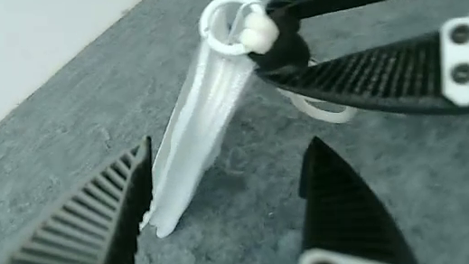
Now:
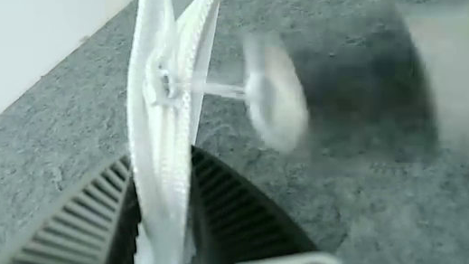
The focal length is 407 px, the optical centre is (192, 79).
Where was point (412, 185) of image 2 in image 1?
[432, 156]
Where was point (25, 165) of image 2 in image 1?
[75, 125]
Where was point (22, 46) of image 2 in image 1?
[69, 15]
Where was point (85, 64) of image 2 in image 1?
[128, 35]
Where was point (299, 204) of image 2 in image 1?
hidden
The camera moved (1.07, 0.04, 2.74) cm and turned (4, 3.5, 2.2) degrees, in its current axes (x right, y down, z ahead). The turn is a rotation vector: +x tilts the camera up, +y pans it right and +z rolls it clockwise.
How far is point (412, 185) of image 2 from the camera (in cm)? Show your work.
Match in image 1: (432, 156)
Lens distortion: small
Without the rotation = (432, 156) rotated by (-4, -3.5, -2.2) degrees = (406, 174)
Parallax in y = 174 − 185 = -11 px
Pixels from centre = 174 − 79 = 95 px
Depth = (focal length × move down − pixels from centre × move ahead) ÷ parallax = (407 × 0.04 − 95 × 2.74) ÷ (-11) = (16.28 − 260.3) ÷ (-11) = -244.02 ÷ (-11) = 22.2 cm
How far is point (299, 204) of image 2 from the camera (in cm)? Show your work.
Match in image 1: hidden, so can't triangulate
Depth by eye ≈ 24.4 cm
